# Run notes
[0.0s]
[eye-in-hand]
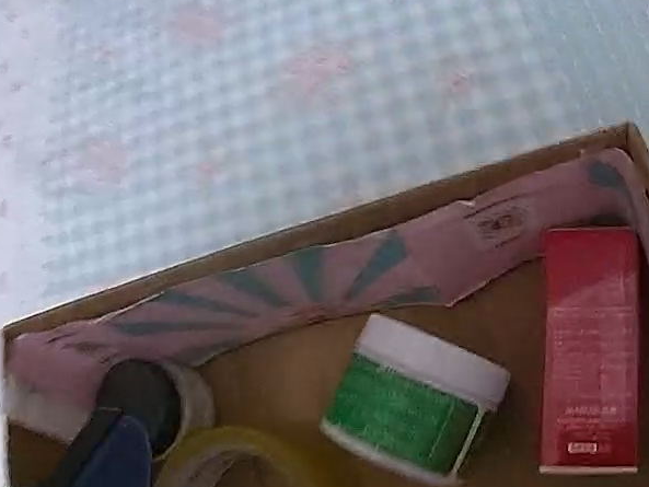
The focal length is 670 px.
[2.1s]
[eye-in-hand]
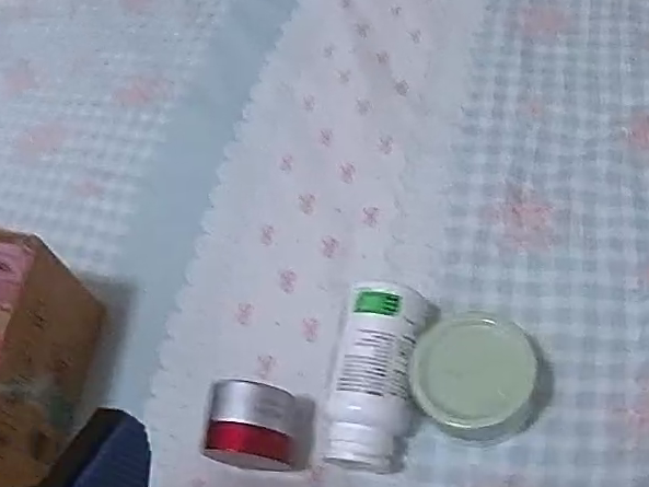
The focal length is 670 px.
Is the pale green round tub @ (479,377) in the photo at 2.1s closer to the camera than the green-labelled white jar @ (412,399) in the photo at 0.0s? No.
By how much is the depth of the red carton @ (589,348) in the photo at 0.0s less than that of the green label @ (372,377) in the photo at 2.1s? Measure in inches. 3.7 in.
